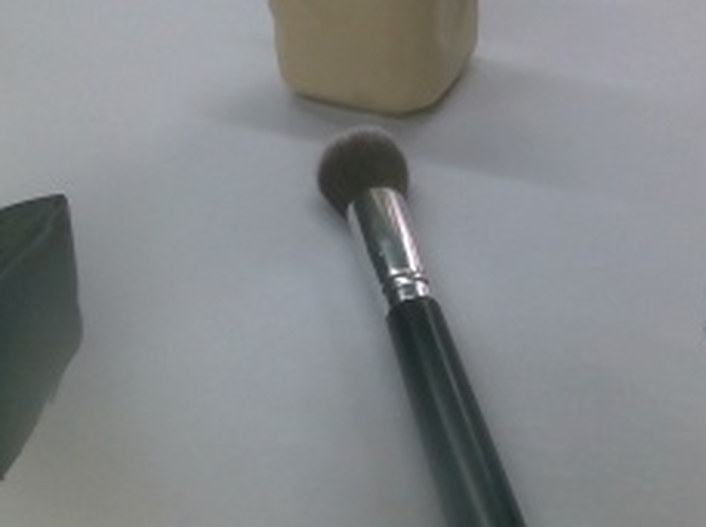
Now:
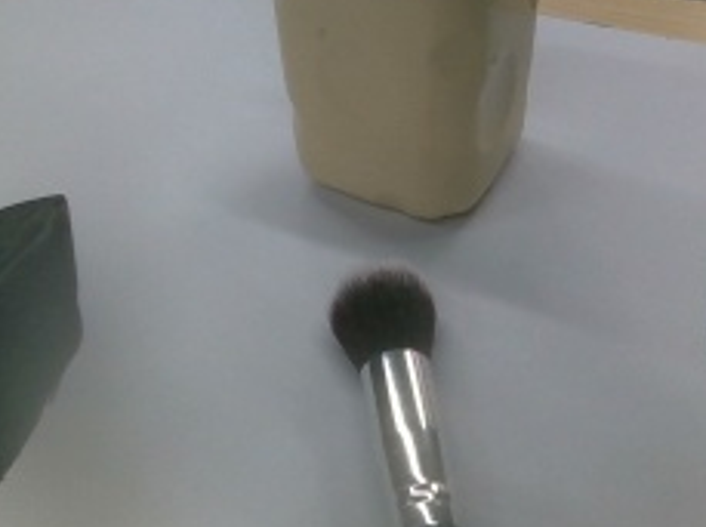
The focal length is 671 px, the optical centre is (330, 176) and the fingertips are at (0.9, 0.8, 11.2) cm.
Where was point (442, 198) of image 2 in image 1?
[408, 92]
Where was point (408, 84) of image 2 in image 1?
out of view
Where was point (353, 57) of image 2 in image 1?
out of view
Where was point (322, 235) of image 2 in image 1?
[304, 132]
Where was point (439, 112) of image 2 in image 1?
[403, 5]
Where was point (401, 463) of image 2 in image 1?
[386, 261]
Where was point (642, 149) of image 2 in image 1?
[584, 61]
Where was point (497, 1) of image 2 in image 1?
out of view
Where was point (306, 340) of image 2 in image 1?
[297, 208]
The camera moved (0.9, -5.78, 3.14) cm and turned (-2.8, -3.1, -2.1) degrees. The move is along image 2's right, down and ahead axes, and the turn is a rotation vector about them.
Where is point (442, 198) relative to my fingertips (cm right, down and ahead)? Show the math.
Match in image 1: (408, 92)
Lens distortion: small
With the camera's turn undone = (408, 92) rotated by (2.8, 3.1, 2.1) degrees = (449, 61)
Parallax in y = 61 − 198 = -137 px
Pixels from centre = 61 − 176 = -115 px
Depth = (focal length × move down − pixels from centre × move ahead) / parallax = (671 × (-5.78) − (-115) × 3.14) / (-137) = (-3878.38 − (-361.1)) / (-137) = -3517.28 / (-137) = 25.7 cm
Right of the camera = (x − centre x) × depth / focal length = (442 − 330) × 25.7 / 671 = 4.3 cm
Down from the camera = (y − centre y) × depth / focal length = (198 − 176) × 25.7 / 671 = 0.8 cm
From the fingertips = (right, down, depth) − fingertips = (4.3, 0.8, 25.7) − (0.9, 0.8, 11.2) = (3.4, 0.0, 14.5) cm
Is that point where the fingertips would close? no
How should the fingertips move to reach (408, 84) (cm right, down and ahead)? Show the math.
Match in image 1: out of view, so can't triangulate
Depth ≈ 22.4 cm
Right of the camera = (x − centre x) × depth / focal length = (408 − 330) × 22.4 / 671 = 2.6 cm
Down from the camera = (y − centre y) × depth / focal length = (84 − 176) × 22.4 / 671 = -3.1 cm
From the fingertips = (right, down, depth) − fingertips = (2.6, -3.1, 22.4) − (0.9, 0.8, 11.2) = (1.7, -3.9, 11.2) cm
Is that point where the fingertips would close? no
